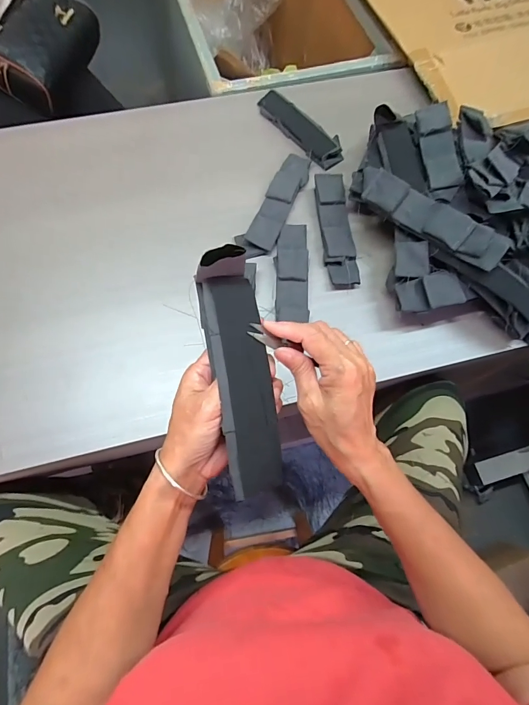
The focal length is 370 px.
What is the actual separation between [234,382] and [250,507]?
2.958ft

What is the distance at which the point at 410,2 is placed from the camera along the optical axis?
0.730 meters

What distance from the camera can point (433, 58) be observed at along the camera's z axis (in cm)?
68.2

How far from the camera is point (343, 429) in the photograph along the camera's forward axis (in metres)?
0.290

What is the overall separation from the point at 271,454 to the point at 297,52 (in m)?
1.346

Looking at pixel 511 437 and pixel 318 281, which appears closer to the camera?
pixel 318 281

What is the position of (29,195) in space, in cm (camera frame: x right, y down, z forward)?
(-43.0, -28.7, 67.0)

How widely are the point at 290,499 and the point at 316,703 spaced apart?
3.111ft

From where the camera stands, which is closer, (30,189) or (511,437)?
(30,189)

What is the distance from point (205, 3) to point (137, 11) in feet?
2.002

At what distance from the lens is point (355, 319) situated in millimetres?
536

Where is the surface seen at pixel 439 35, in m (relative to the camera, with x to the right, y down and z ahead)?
(0.336, -0.611, 0.705)

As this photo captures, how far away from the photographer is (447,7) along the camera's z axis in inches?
28.65

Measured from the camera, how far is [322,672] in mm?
228

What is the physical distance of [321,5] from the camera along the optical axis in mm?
1026

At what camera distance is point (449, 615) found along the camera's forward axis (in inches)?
11.62

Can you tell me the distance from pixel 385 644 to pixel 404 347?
0.361 m

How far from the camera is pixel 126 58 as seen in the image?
156.3 centimetres

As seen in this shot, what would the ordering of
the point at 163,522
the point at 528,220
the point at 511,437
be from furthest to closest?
the point at 511,437 → the point at 528,220 → the point at 163,522

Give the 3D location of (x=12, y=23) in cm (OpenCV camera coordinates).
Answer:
(-45.6, -59.7, 66.0)

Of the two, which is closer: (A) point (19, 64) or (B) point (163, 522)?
(B) point (163, 522)

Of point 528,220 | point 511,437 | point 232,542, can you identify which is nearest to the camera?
point 528,220

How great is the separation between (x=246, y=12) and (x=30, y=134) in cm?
92.5
